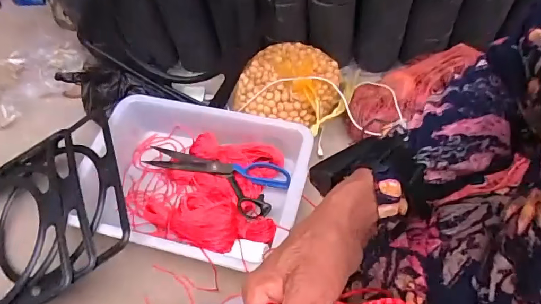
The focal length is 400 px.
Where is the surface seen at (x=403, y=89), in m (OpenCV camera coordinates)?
(0.275, -0.130, 0.838)

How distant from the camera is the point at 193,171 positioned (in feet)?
2.644

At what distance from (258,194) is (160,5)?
1.508 ft

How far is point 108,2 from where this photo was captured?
0.859m

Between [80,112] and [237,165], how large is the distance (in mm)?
377

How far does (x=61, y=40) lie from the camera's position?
1.122 m

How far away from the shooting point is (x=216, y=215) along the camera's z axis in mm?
735

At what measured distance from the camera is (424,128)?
31.8cm

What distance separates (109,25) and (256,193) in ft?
1.677

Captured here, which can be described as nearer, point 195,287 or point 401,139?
point 401,139

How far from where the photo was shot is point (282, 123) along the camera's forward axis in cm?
79.9

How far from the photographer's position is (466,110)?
0.317m

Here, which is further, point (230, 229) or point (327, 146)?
point (327, 146)

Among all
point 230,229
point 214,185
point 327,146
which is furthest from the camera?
point 327,146

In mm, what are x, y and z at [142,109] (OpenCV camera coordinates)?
(-268, -89, 846)

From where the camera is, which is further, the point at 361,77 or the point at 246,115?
the point at 361,77

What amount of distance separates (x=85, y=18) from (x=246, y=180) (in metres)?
0.514

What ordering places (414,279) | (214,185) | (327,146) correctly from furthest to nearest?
(327,146)
(214,185)
(414,279)

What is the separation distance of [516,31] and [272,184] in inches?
24.63

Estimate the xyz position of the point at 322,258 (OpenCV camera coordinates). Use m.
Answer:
(0.033, 0.068, 0.259)

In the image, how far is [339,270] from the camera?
0.844 ft

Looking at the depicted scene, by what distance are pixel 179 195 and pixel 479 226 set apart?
0.625 m

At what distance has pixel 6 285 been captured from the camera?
714 mm
